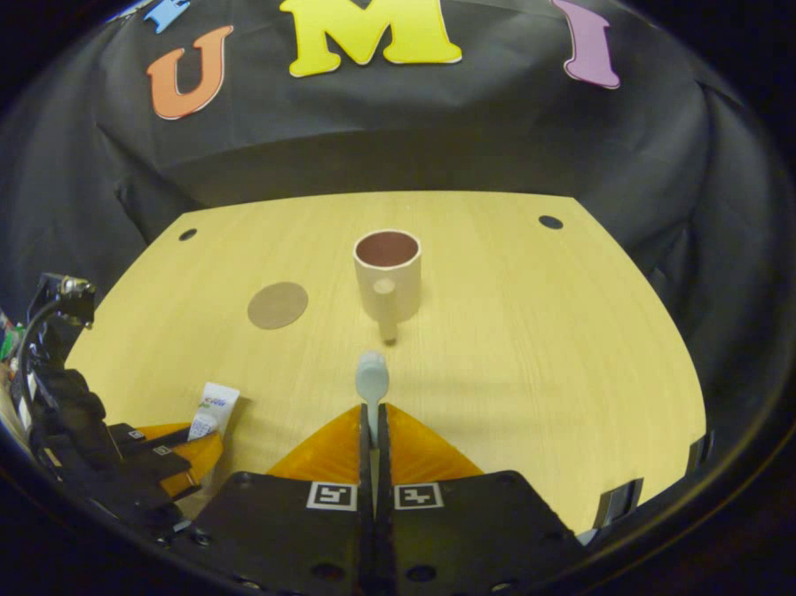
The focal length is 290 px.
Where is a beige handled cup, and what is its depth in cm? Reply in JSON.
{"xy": [389, 248], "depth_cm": 36.4}
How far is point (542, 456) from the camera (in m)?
0.21
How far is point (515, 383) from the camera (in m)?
0.28
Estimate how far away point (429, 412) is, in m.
0.27
